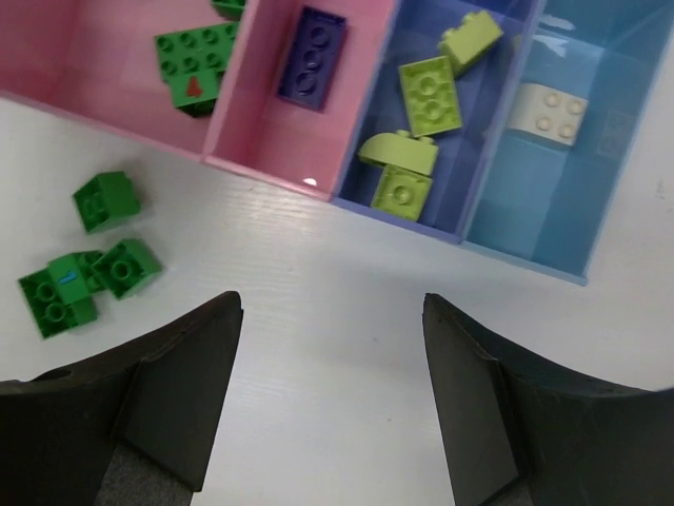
Along the image's horizontal axis, which side of the purple brick at pixel <321, 31> do the jaws fall on?
=> right
Is the green brick at pixel <429, 89> on the right-hand or left-hand side of the purple brick at pixel <321, 31> in this picture?
=> right
Would moving the gripper ahead by 38 cm leave its fingertips short of the green brick at pixel <429, 89>? Yes or no?
=> no
